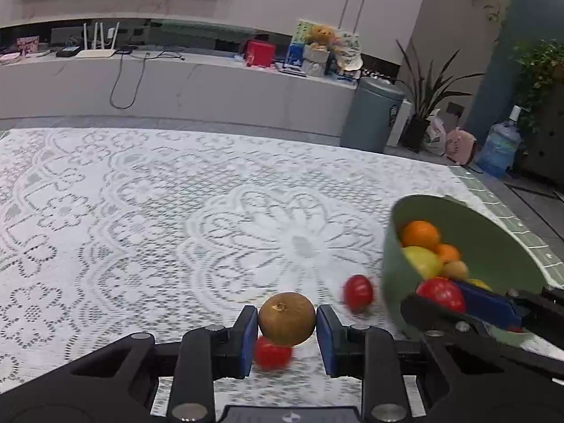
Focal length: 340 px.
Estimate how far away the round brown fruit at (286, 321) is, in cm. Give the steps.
Real size ≈ 2.5 cm
Endpoints: (286, 346), (288, 292)
Apparent size = √((288 - 286)² + (346 - 292)²) = 54 px
Depth = focal length × real size / apparent size = 340 × 2.5 / 54 = 15.7 cm
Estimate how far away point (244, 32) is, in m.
1.667
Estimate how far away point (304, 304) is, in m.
0.152
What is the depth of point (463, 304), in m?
0.177
